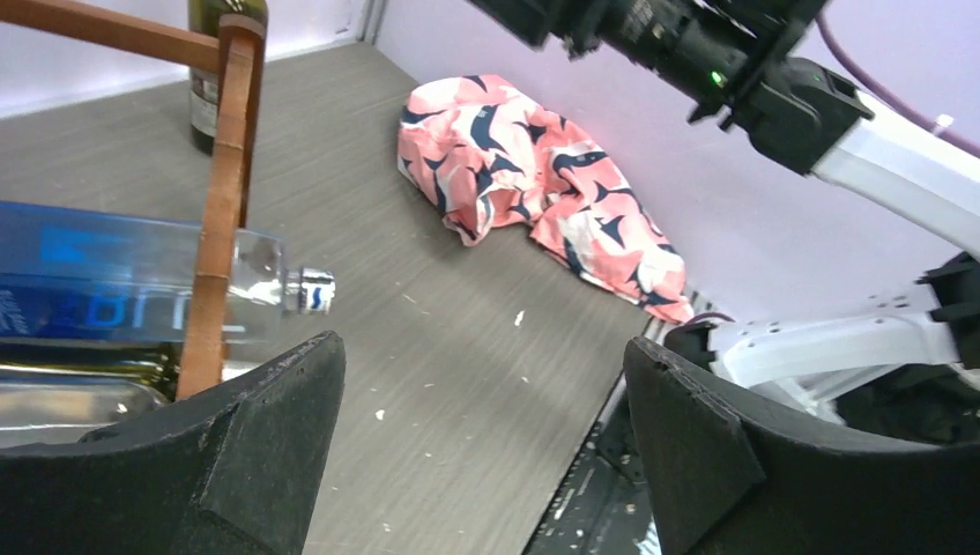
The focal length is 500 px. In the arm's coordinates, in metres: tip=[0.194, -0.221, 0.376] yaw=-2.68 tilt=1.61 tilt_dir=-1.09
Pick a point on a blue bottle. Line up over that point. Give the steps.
Blue bottle: pixel (96, 266)
Where the gripper would land: below the image
Offset right in the image ≈ -0.172 m
Offset up in the image ≈ 0.109 m
Image right, in the arm's axes = (cos(yaw), sin(yaw)) = (cos(-2.68), sin(-2.68)) = (-0.895, -0.445)
Image up, in the arm's axes = (-sin(yaw), cos(yaw)) = (0.445, -0.895)
Move = offset right × image right + offset up × image up = -0.172 × (-0.895, -0.445) + 0.109 × (0.445, -0.895) = (0.202, -0.021) m
Goal = tip + move = (0.194, -0.221) + (0.202, -0.021) = (0.396, -0.242) m
Distance to move = √(0.202² + (-0.021)²) = 0.203 m
Lined up already (within 0.02 m)? 0.203 ≥ 0.02, so no
